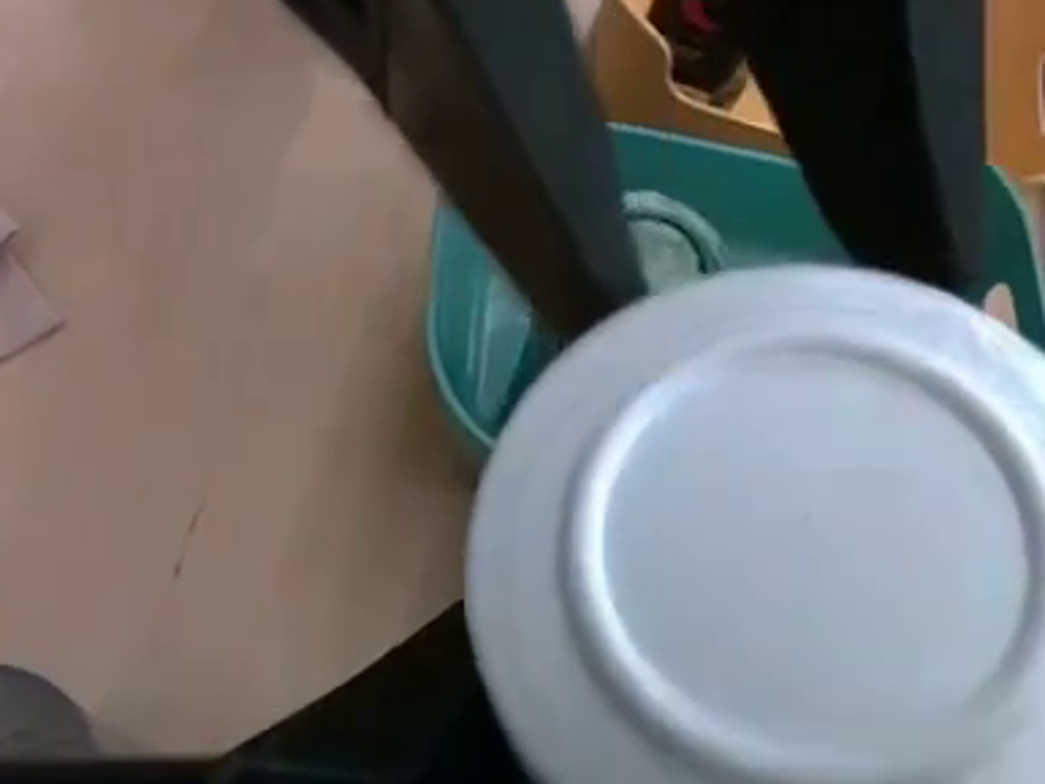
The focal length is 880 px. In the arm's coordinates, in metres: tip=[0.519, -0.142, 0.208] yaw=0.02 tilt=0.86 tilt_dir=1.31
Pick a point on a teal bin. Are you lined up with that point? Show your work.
Teal bin: pixel (742, 188)
Spot straight below the gripper: (741, 581)
Error right in the image ~ 0.071 m
Error up in the image ~ 0.210 m
Image right, in the arm's axes = (cos(yaw), sin(yaw)) = (cos(0.02), sin(0.02)) = (1.000, 0.020)
Image up, in the arm's axes = (-sin(yaw), cos(yaw)) = (-0.020, 1.000)
Move = error right * image right + error up * image up = 0.071 * (1.000, 0.020) + 0.210 * (-0.020, 1.000) = (0.067, 0.211) m
Target = tip + move = (0.519, -0.142) + (0.067, 0.211) = (0.586, 0.069) m
Distance to move = sqrt(0.067**2 + 0.211**2) = 0.221 m
Lined up (within 0.02 m)? 0.221 >= 0.02, so no
